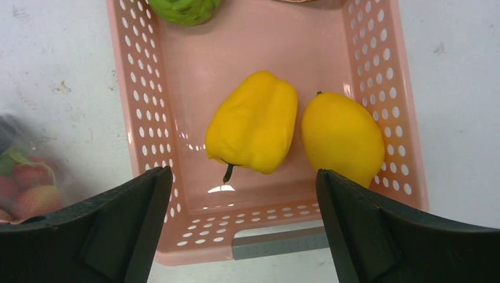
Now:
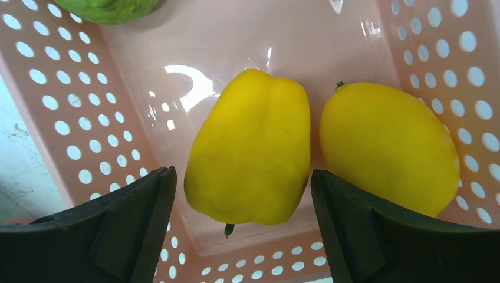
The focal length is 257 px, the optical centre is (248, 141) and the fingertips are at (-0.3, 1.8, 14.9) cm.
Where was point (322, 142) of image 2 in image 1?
[303, 127]
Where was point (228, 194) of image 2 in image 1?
[240, 138]
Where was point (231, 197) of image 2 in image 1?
[242, 141]
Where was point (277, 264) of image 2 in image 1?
[255, 217]
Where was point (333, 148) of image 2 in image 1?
[309, 133]
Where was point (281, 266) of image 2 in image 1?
[258, 218]
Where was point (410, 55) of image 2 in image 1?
[363, 84]
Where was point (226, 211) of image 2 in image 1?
[235, 151]
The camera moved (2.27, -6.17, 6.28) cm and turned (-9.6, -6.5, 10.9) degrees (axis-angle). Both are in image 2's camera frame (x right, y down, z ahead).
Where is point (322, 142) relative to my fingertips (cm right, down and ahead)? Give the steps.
Match in image 1: (303, 127)
Lens distortion: small
Without the rotation = (303, 127) rotated by (9.6, 6.5, -10.9) degrees = (328, 68)
Parallax in y = 68 - 142 = -74 px
Pixels from centre = 68 - 141 = -73 px
Depth = (focal length * move down - pixels from centre * move ahead) / parallax = (257 * (-6.17) - (-73) * 6.28) / (-74) = (-1585.69 - (-458.44)) / (-74) = -1127.25 / (-74) = 15.2 cm
Right of the camera = (x - centre x) * depth / focal length = (322 - 248) * 15.2 / 257 = 4.4 cm
Down from the camera = (y - centre y) * depth / focal length = (142 - 141) * 15.2 / 257 = 0.1 cm
From the fingertips = (right, down, depth) - fingertips = (4.4, 0.1, 15.2) - (-0.3, 1.8, 14.9) = (4.7, -1.7, 0.3) cm
If I closed now, would that point be between the fingertips? no
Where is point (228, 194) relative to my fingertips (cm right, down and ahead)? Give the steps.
Match in image 1: (240, 138)
Lens distortion: small
Without the rotation = (240, 138) rotated by (9.6, 6.5, -10.9) degrees = (265, 93)
Parallax in y = 93 - 194 = -101 px
Pixels from centre = 93 - 141 = -48 px
Depth = (focal length * move down - pixels from centre * move ahead) / parallax = (257 * (-6.17) - (-48) * 6.28) / (-101) = (-1585.69 - (-301.44)) / (-101) = -1284.25 / (-101) = 12.7 cm
Right of the camera = (x - centre x) * depth / focal length = (228 - 248) * 12.7 / 257 = -1.0 cm
Down from the camera = (y - centre y) * depth / focal length = (194 - 141) * 12.7 / 257 = 2.6 cm
From the fingertips = (right, down, depth) - fingertips = (-1.0, 2.6, 12.7) - (-0.3, 1.8, 14.9) = (-0.7, 0.8, -2.2) cm
If I closed now, would that point be between the fingertips? maybe
